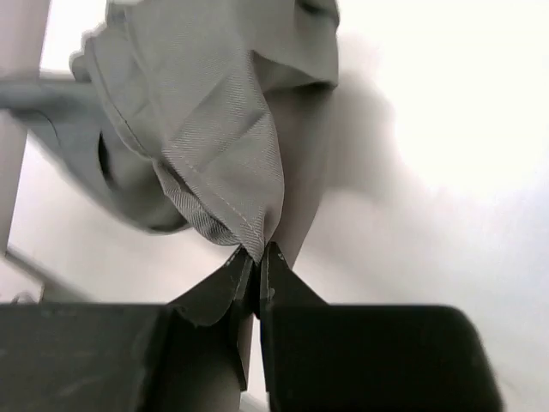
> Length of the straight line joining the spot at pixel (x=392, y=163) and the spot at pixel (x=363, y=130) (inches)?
Around 2.0 in.
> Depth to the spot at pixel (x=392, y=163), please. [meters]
About 0.378 m from the camera.
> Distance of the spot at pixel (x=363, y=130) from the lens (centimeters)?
39.0 cm or so.
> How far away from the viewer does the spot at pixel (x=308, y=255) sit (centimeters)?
About 41.8 cm.
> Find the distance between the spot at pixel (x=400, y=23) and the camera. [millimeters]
Estimated at 376 mm.
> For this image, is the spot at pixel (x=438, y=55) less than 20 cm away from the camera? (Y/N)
N
